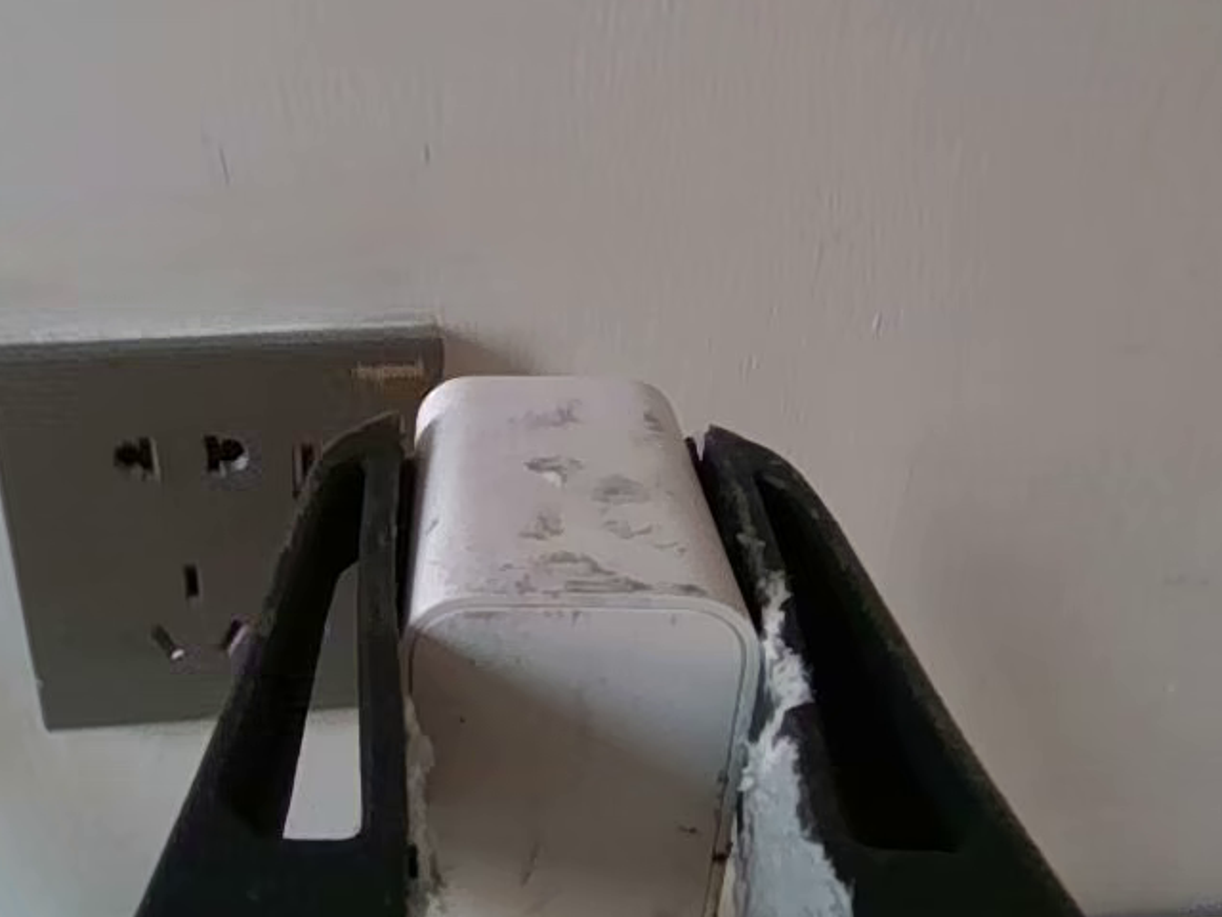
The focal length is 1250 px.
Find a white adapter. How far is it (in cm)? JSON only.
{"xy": [569, 661], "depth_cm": 9.3}
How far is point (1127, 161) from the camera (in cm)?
24.1
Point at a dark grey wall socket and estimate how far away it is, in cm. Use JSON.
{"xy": [142, 524], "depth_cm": 24.6}
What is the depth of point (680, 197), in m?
0.233
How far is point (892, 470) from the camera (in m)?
0.268
